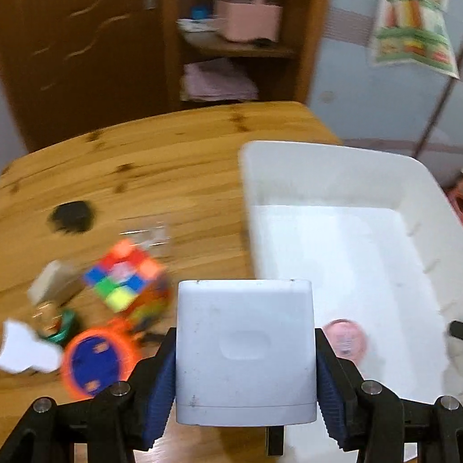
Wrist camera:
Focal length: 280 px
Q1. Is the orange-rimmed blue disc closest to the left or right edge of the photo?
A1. left

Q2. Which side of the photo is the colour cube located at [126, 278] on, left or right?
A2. left

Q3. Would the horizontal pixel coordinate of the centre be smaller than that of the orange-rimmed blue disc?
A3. no

